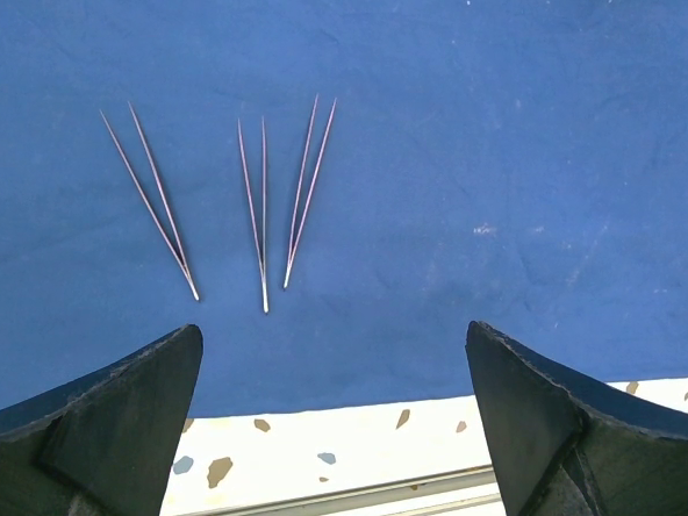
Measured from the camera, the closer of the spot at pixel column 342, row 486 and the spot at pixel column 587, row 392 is the spot at pixel column 587, row 392.
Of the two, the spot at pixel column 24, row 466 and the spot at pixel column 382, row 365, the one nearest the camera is the spot at pixel column 24, row 466.
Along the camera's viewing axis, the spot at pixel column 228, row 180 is 30.2 centimeters out.
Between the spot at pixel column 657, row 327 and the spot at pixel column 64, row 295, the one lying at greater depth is the spot at pixel column 657, row 327.
